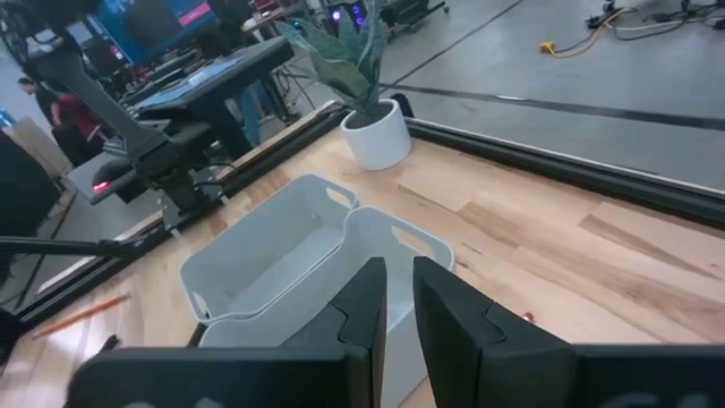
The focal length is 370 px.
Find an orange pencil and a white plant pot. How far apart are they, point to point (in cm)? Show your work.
Orange pencil: pixel (109, 304), depth ≈ 58.9 cm
White plant pot: pixel (378, 142), depth ≈ 55.7 cm
Offset in the image plane ≈ 50.4 cm
Depth offset = 58.9 − 55.7 = 3.2 cm
Total distance = √(offset in the image plane² + depth offset²) = √(50.4² + 3.2²) = 50.5 cm
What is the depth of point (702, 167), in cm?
145.9
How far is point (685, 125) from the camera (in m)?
1.668
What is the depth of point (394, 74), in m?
3.783
